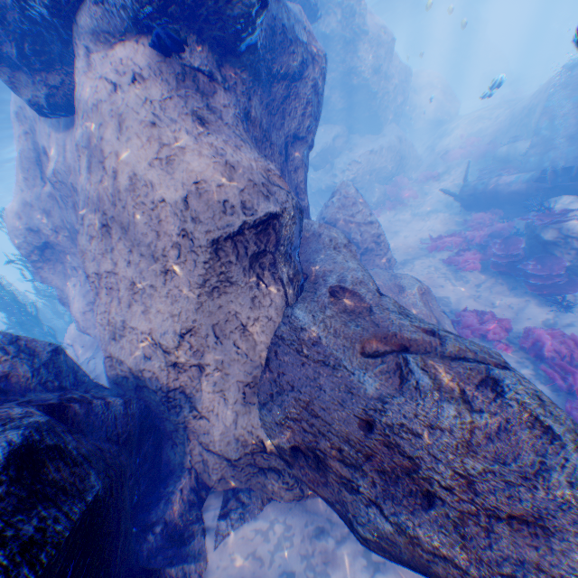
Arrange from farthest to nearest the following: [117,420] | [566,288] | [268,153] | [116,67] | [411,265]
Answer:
1. [411,265]
2. [566,288]
3. [268,153]
4. [116,67]
5. [117,420]

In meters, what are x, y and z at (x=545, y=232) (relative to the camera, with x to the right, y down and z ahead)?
(8.37, -1.84, 9.45)

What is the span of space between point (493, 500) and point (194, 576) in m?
3.85

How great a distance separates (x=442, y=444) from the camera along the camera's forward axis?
121 inches

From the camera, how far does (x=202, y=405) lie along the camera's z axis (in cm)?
470

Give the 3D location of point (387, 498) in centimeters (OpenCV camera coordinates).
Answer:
(111, 236, 325)

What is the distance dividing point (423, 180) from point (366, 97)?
6511mm

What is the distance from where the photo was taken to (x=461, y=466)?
2971 mm

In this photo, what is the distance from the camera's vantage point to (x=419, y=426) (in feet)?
10.5

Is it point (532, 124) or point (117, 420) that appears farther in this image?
point (532, 124)

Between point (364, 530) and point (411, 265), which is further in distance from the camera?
point (411, 265)

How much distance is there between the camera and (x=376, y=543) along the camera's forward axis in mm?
3311

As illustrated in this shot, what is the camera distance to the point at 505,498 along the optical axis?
279 centimetres

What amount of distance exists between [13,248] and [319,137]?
65743 millimetres

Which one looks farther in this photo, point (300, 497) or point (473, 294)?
point (473, 294)

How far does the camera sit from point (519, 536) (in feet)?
8.75

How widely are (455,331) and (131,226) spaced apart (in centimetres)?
876

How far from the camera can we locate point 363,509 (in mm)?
3350

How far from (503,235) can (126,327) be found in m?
13.8

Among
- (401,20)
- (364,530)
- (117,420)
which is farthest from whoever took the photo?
(401,20)

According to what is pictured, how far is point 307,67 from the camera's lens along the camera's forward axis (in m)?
7.68

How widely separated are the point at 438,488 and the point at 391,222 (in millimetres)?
15671

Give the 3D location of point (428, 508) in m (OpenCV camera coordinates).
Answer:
(1.46, 2.30, 3.03)
